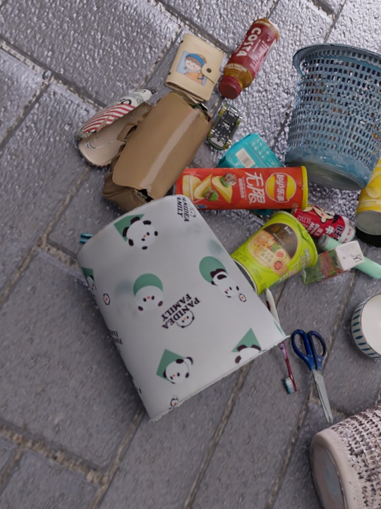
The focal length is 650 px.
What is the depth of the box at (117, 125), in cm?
104.0
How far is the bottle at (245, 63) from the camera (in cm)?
119.1
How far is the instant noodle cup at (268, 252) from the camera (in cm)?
107.0
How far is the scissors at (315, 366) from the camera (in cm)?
106.0
